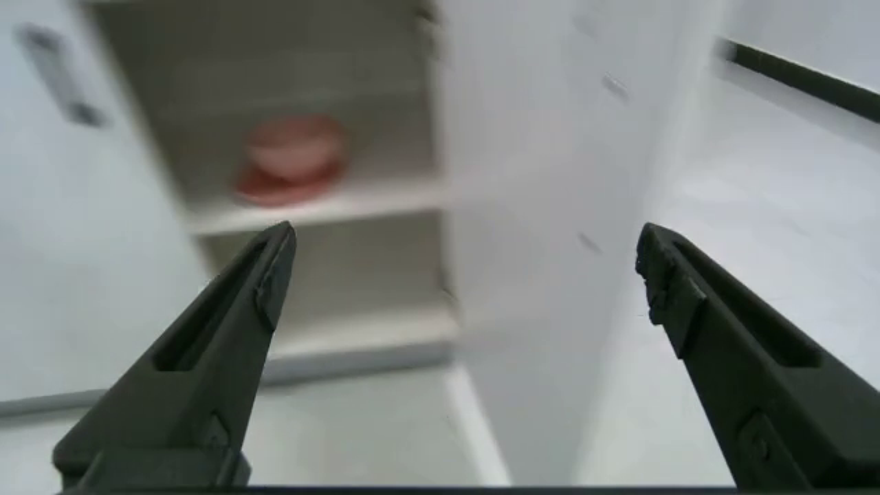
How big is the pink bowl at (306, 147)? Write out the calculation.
True span ~ 13.8 cm
Endpoints: (249, 152), (343, 145)
Span in pixels = sqrt((343 - 249)**2 + (152 - 145)**2) = 94 px
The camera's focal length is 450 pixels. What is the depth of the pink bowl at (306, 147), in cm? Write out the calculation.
Distance = focal length * true span / span in pixels = 450 * 13.8 / 94 = 66.1 cm
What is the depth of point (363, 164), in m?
0.740
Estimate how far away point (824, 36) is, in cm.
165.7
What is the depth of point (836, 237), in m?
1.174
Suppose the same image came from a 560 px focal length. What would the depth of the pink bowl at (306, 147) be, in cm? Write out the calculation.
Distance = focal length * true span / span in pixels = 560 * 13.8 / 94 = 82.2 cm
